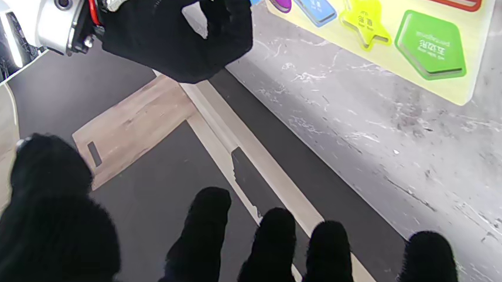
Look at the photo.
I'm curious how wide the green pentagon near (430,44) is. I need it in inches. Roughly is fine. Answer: 2
